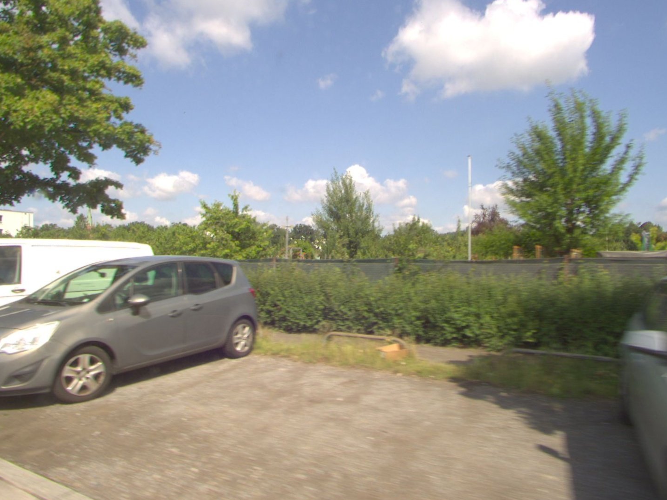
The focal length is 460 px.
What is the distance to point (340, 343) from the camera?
25.7 ft

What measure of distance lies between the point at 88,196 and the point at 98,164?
1.95 meters

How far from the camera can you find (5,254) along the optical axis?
7496 millimetres

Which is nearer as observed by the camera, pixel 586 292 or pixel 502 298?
pixel 586 292

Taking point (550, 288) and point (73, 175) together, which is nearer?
point (550, 288)

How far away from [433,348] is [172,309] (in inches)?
183

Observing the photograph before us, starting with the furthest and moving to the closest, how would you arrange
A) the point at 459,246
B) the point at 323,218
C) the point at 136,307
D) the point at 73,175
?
the point at 323,218 → the point at 459,246 → the point at 73,175 → the point at 136,307

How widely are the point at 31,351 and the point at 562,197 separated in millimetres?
10453

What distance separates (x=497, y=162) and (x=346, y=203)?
20997mm

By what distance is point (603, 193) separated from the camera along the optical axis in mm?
10515

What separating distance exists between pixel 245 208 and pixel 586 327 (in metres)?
15.9

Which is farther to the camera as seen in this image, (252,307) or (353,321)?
(353,321)

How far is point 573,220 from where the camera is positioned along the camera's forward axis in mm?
10584

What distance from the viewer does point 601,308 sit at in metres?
7.31

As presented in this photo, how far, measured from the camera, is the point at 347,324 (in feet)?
30.0

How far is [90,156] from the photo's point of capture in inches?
351

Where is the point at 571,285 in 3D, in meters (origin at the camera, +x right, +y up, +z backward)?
(3.97, -0.57, -7.77)

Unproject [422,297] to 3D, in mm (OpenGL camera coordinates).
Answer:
(1797, -936, -9323)

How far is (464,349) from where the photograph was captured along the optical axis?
26.7ft

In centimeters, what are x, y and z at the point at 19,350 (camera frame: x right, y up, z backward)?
(-323, -100, -460)

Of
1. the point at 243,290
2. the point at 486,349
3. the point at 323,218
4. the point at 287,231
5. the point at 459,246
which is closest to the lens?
the point at 243,290

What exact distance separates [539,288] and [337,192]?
25191mm

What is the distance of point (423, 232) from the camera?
24.0m
